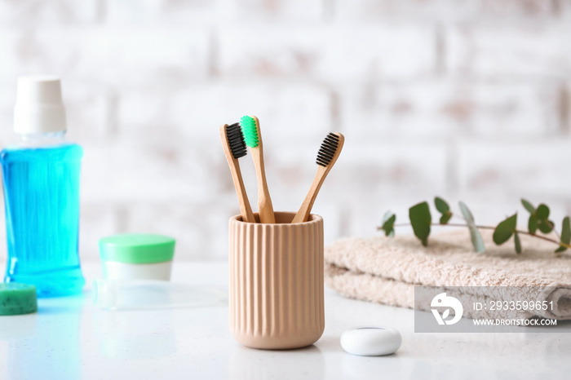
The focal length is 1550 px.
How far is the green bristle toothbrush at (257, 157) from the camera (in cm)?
118.1
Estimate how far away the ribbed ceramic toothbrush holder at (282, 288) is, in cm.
117.6
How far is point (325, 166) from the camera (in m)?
1.183
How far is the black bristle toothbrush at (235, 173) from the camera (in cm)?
118.0
